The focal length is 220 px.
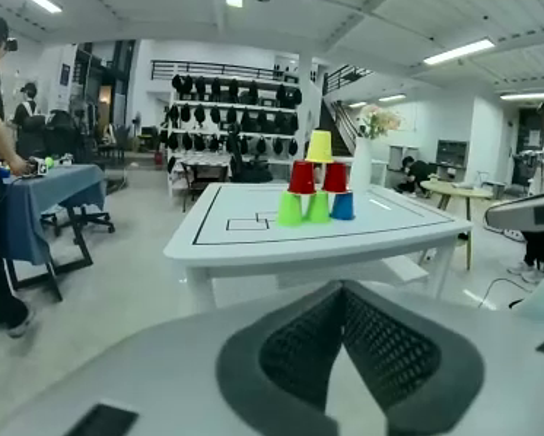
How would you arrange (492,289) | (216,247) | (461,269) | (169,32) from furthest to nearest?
(169,32)
(461,269)
(492,289)
(216,247)

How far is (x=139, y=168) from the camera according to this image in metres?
4.23

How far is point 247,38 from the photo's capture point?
319.7 centimetres

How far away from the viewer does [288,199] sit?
526 millimetres

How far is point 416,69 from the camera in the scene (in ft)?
10.56

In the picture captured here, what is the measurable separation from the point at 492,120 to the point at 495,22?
3007mm

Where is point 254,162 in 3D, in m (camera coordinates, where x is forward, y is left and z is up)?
(3.253, 0.277, 0.806)

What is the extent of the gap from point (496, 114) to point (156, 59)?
8.05m

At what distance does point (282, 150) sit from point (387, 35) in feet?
8.65

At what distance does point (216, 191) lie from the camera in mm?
829

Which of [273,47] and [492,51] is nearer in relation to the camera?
[492,51]

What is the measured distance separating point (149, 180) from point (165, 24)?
284.3 centimetres

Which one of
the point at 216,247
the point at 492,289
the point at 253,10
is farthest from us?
the point at 253,10

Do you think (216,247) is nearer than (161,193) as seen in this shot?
Yes

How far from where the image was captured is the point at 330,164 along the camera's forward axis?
0.53m

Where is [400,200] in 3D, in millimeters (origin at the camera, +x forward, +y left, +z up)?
(772, -502, 56)

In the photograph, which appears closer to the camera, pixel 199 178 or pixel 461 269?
pixel 461 269

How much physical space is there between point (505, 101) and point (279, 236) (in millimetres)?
6558

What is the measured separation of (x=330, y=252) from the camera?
1.429 feet

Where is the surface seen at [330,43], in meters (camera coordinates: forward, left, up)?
(2.994, -0.853, 3.042)

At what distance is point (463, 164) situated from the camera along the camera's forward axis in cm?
346.1

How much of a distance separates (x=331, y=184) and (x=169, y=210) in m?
2.82

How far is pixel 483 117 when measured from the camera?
3.02 m
